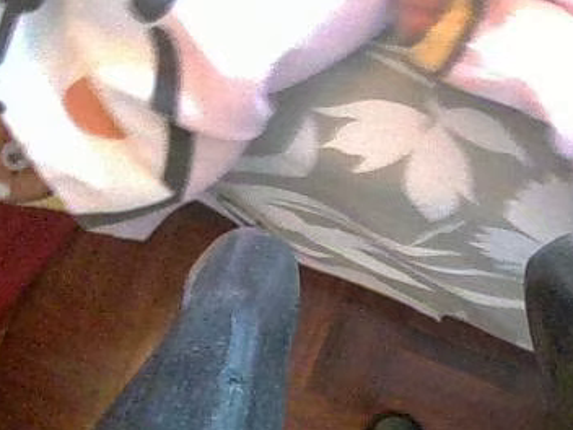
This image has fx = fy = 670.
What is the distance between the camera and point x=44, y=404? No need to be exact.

About 71 cm from the camera.

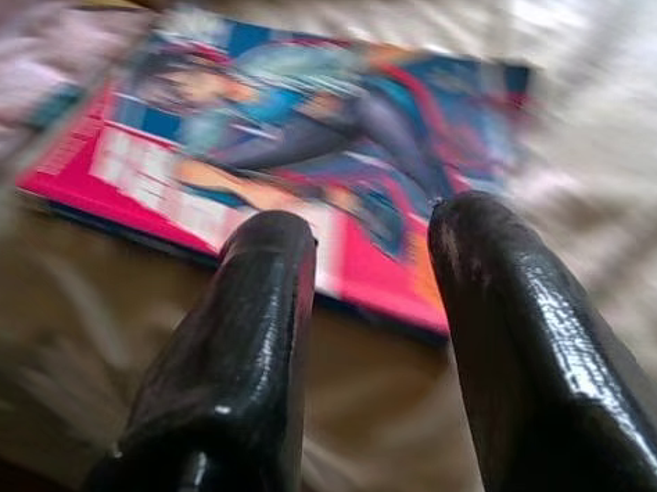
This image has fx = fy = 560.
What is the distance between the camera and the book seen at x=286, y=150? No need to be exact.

About 26 cm from the camera.

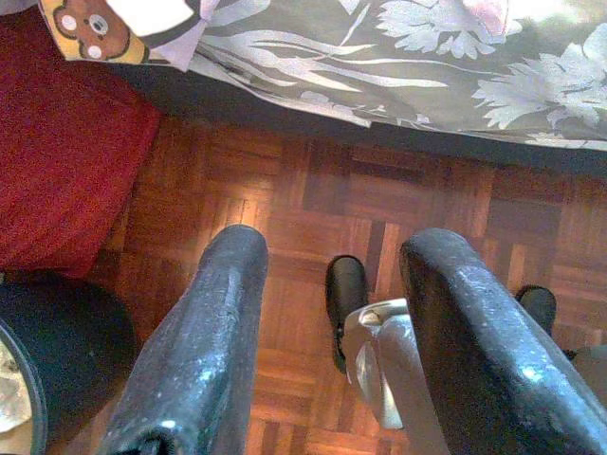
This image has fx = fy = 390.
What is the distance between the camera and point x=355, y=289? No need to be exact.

About 63 cm from the camera.

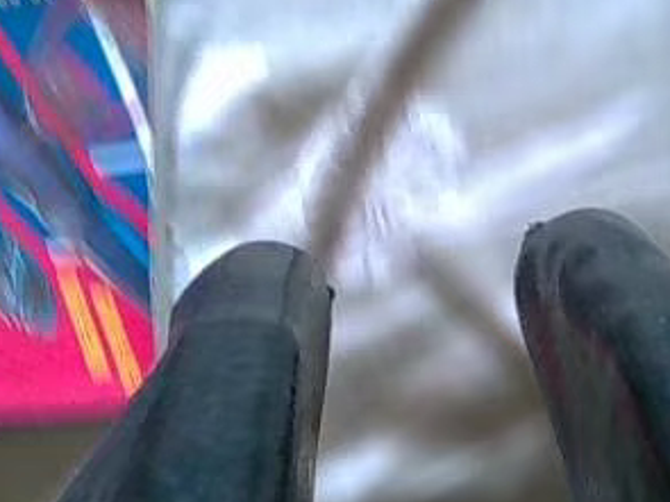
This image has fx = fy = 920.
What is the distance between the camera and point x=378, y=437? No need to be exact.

About 29 cm from the camera.

